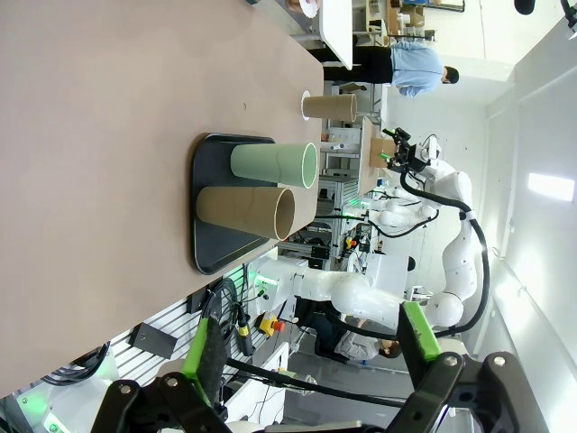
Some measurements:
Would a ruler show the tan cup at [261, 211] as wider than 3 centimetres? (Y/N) Y
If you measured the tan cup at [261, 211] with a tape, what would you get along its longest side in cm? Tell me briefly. The actual length of the tan cup at [261, 211] is close to 17.2 centimetres.
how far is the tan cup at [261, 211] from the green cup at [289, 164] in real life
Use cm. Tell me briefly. The distance from the green cup at [289, 164] to the tan cup at [261, 211] is 12.7 centimetres.
